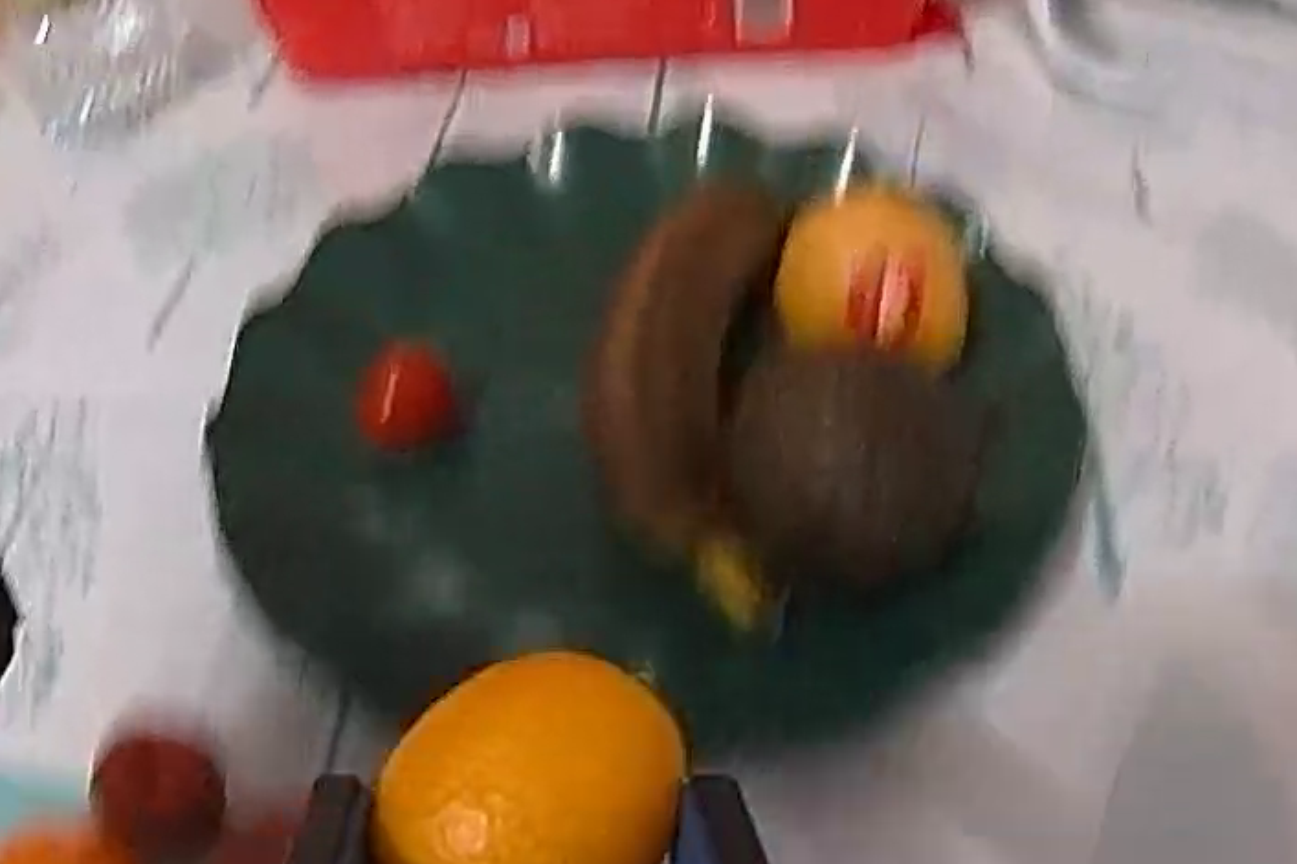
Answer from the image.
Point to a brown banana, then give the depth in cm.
(666, 354), 28 cm

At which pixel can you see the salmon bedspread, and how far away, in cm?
This image doesn't seem to have a salmon bedspread in it.

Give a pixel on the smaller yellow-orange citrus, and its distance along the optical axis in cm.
(529, 804), 11 cm

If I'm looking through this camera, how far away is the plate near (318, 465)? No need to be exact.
Close to 31 cm.

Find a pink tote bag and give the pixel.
I can't spot any pink tote bag.

